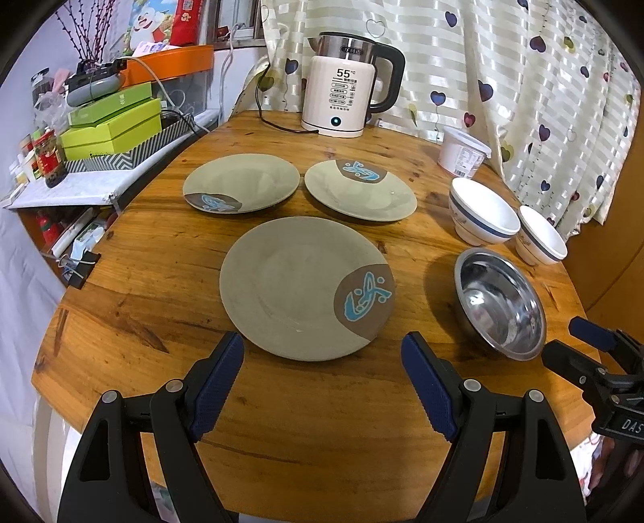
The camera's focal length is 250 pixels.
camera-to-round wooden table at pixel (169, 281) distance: 7.8 inches.
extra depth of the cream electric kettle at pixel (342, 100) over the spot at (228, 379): 12.9 inches.
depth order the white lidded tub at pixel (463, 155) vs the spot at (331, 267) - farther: The white lidded tub at pixel (463, 155).
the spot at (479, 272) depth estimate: 9.1 inches.
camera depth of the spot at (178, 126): 16.3 inches.
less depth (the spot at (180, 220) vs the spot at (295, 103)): The spot at (180, 220).
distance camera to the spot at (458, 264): 8.0 inches.
